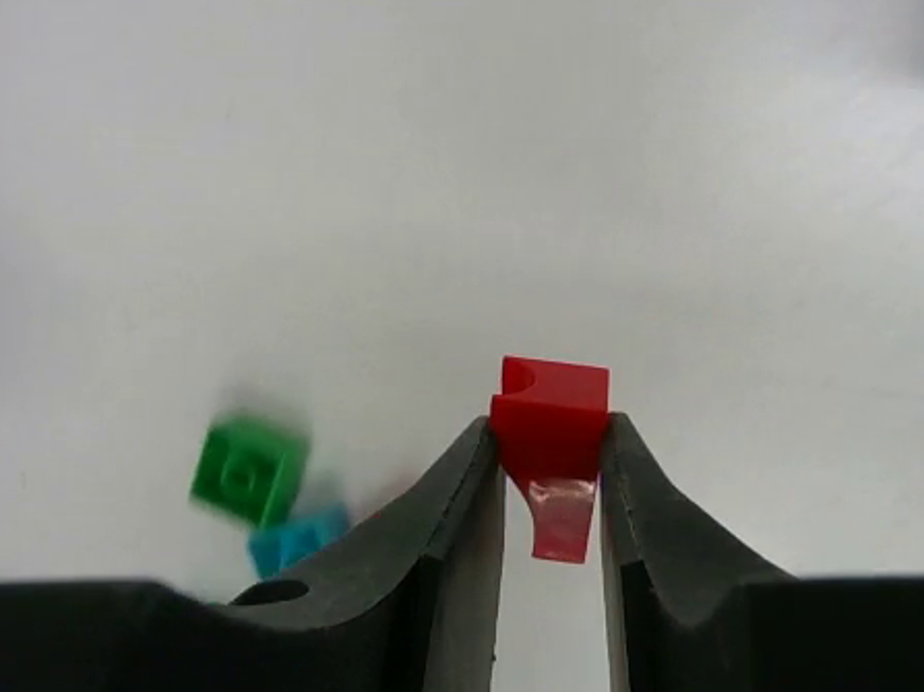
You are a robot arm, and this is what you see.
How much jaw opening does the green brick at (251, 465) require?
Approx. 3.9 centimeters
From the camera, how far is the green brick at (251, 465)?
Approx. 30.6 centimeters
